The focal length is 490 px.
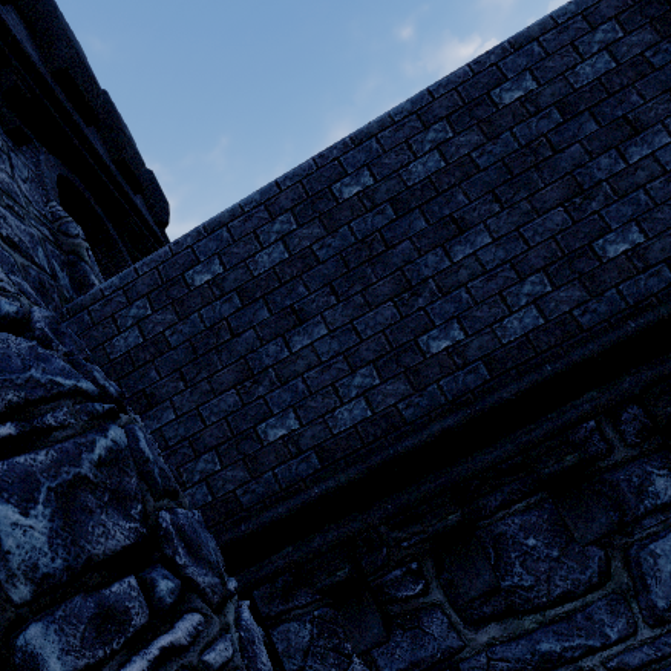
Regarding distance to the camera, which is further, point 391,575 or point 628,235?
point 391,575

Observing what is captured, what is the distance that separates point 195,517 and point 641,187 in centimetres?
399

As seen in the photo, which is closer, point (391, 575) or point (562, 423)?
point (562, 423)

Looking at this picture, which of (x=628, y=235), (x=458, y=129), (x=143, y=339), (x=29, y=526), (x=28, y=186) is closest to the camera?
(x=29, y=526)

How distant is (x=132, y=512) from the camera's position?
8.20 feet

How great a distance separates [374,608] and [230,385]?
7.20 feet

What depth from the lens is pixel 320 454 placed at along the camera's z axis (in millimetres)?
3982

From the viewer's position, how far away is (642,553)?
3.91 m

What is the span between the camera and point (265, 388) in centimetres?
412

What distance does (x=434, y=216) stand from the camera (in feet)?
13.1

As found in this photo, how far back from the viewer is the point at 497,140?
394cm

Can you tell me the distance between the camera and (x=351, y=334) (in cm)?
402

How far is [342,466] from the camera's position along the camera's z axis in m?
3.94

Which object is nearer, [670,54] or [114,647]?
[114,647]

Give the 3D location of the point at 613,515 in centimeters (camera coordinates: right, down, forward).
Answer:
(224, 144, 397)

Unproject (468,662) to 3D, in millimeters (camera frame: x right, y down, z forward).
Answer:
(1085, 2659, 4080)

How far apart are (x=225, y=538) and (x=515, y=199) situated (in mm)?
3568

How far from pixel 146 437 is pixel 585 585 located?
3572mm

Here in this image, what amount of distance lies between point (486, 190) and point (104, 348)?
3584 mm

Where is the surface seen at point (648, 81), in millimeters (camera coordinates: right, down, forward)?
(2458, -1993, 3753)

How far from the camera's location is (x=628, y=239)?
368 cm

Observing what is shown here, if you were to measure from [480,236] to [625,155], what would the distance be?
1.26 m

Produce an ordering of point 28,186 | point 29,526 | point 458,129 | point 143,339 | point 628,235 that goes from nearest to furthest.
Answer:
point 29,526, point 628,235, point 458,129, point 143,339, point 28,186
